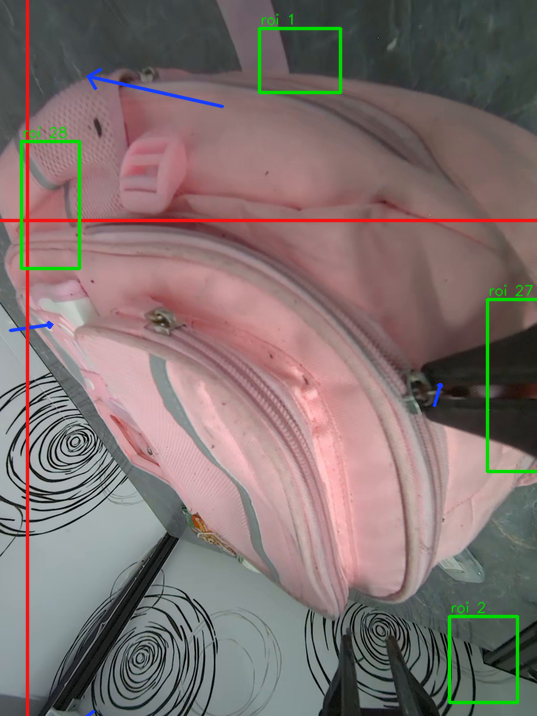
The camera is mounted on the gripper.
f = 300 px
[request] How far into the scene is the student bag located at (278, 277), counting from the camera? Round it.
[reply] 10 centimeters.
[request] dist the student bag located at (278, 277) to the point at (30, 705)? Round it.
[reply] 93 centimeters.
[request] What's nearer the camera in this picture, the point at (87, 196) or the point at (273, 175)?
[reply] The point at (273, 175).
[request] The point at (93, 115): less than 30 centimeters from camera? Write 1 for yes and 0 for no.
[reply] 1
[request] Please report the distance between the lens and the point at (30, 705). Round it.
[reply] 51 centimeters.
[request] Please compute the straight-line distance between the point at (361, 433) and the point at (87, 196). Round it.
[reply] 15 centimeters.
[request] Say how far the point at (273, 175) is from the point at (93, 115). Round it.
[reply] 8 centimeters.
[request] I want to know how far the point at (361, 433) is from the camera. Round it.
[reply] 10 centimeters.
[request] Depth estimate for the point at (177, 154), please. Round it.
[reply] 12 centimeters.
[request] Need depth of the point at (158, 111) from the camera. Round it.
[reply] 13 centimeters.
